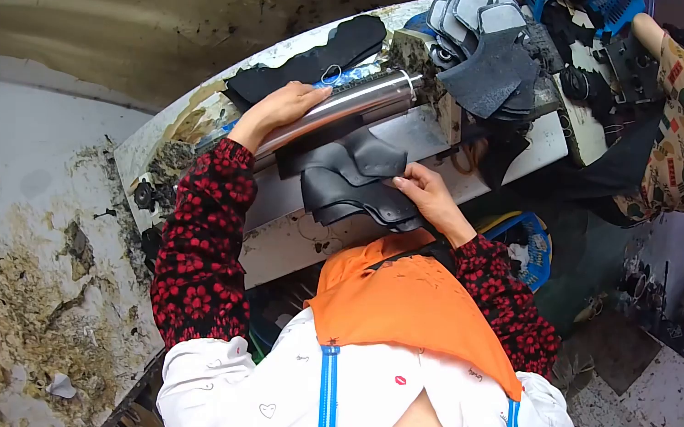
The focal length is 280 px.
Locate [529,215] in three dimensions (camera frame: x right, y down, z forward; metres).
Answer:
(0.815, 0.001, 1.028)

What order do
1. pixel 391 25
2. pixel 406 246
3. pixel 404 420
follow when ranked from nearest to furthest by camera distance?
1. pixel 404 420
2. pixel 406 246
3. pixel 391 25

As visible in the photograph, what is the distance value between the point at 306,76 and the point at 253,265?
1.454ft

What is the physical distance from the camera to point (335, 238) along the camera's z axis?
62.9 cm

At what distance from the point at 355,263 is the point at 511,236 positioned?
41.02 inches

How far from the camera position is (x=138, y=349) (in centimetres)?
51.7

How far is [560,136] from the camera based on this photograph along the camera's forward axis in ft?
1.903

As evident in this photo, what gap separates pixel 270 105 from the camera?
0.344m

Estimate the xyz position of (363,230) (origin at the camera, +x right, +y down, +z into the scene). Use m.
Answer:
(0.047, 0.038, 0.624)

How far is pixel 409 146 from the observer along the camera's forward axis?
1.436 feet

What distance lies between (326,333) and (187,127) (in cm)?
59.0

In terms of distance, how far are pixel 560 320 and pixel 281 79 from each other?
2.055 meters

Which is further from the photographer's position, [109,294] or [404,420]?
[109,294]

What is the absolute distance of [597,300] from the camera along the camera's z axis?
133.8 centimetres

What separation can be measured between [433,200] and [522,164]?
395mm

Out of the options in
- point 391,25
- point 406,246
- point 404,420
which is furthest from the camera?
point 391,25

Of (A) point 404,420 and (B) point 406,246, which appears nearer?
(A) point 404,420

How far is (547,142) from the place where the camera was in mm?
586

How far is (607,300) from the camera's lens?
137.4cm

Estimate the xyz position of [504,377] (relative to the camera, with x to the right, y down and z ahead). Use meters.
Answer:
(0.145, 0.145, 0.188)

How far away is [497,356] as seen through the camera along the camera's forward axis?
0.203 metres

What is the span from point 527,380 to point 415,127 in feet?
1.308
